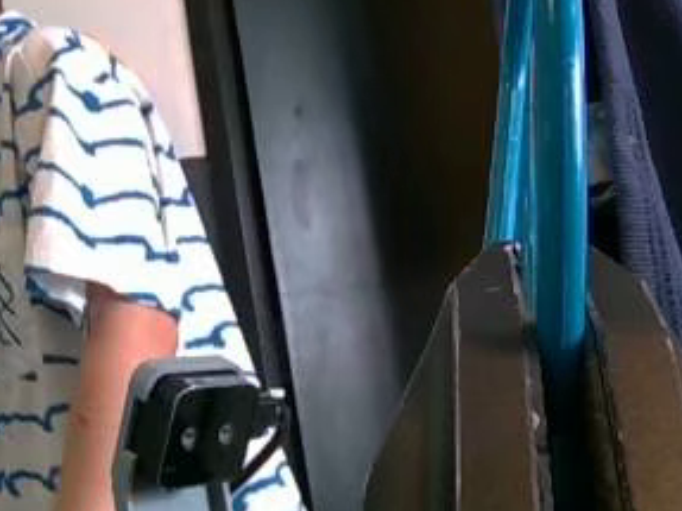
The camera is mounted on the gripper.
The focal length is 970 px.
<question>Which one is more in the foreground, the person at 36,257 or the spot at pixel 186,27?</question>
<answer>The person at 36,257.</answer>
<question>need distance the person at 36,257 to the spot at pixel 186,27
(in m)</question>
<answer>0.50 m.</answer>
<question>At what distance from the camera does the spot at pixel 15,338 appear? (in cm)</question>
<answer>91 cm.</answer>
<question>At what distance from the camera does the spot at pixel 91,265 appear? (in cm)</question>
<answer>85 cm.</answer>
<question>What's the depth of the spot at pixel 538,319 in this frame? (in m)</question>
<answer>0.08 m.</answer>
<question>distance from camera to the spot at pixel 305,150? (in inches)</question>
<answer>50 in.</answer>
